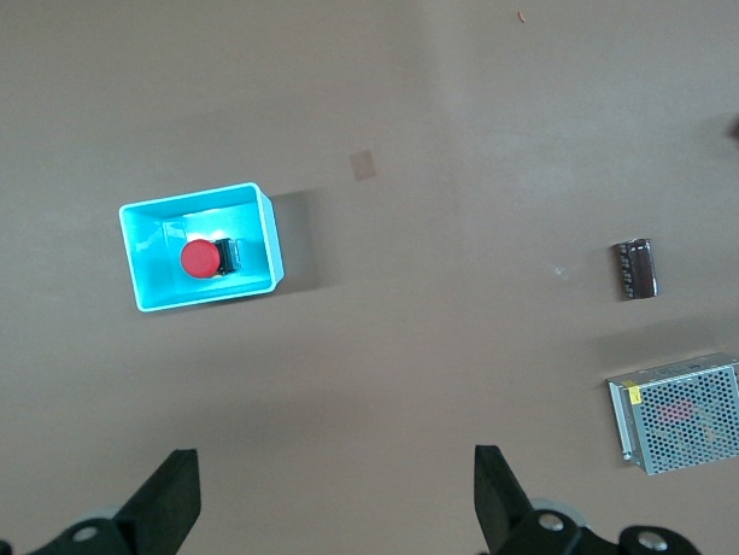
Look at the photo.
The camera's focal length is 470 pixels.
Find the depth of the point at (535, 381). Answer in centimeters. 52.4 cm
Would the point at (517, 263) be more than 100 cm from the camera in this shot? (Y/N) N
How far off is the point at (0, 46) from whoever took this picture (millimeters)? 530 mm
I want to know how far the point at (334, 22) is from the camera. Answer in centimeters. 51.0 cm
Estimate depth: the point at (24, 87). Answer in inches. 20.9 in
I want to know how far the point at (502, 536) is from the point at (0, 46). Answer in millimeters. 695 mm
